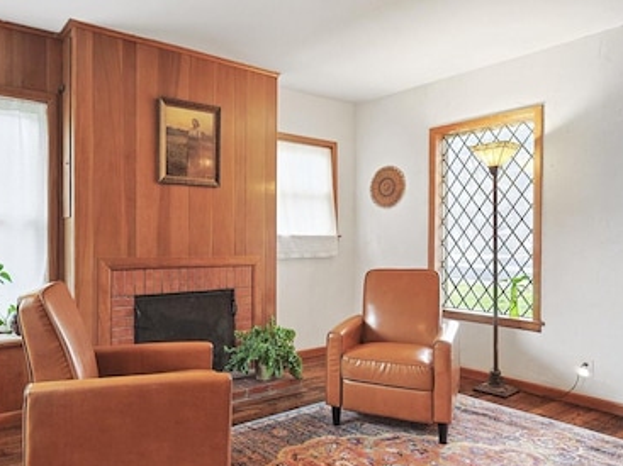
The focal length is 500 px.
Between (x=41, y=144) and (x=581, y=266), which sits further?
(x=581, y=266)

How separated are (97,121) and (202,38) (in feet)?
3.05

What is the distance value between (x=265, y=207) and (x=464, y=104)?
6.15 ft

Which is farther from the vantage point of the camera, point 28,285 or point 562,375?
point 562,375

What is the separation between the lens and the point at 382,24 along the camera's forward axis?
3321 millimetres

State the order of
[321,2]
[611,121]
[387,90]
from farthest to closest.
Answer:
[387,90]
[611,121]
[321,2]

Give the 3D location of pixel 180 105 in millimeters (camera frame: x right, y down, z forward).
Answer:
(-952, -911, 3502)

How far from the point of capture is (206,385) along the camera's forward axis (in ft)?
6.02

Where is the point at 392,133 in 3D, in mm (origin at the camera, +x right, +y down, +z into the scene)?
(737, -943, 4892)

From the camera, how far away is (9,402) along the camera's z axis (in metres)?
2.70

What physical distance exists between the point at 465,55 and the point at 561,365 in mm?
2358

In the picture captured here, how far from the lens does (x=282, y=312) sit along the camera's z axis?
14.8 ft

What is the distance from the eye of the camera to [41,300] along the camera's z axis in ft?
5.77

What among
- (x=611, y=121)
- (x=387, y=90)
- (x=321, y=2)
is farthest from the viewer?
(x=387, y=90)

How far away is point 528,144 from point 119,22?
3104 millimetres

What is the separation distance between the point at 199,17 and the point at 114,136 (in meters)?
0.92

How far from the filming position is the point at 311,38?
138 inches

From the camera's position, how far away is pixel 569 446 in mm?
2822

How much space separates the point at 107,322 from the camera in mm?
3057

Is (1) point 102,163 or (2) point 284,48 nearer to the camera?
(1) point 102,163

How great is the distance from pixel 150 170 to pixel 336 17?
156cm

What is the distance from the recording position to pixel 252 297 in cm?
393

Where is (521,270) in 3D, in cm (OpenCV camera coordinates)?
(159, 30, 408)
